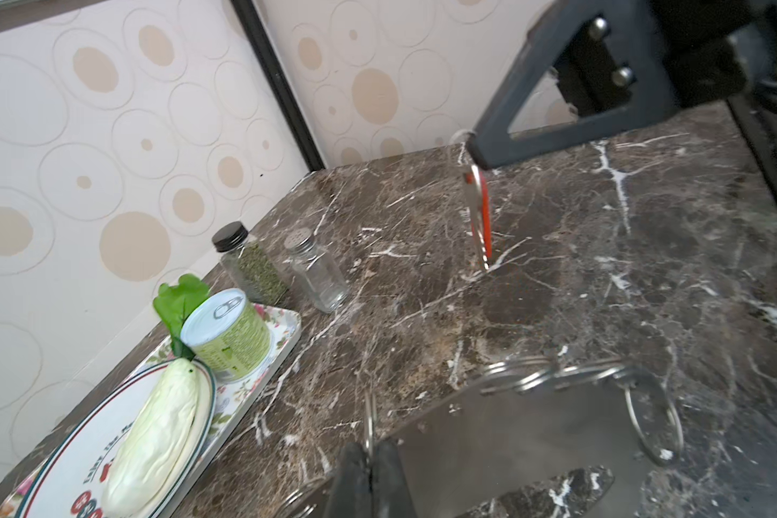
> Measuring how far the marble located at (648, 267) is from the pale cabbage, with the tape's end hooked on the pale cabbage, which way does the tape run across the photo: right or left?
Right.
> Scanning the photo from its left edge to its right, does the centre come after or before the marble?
Before.
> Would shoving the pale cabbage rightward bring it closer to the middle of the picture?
Yes.
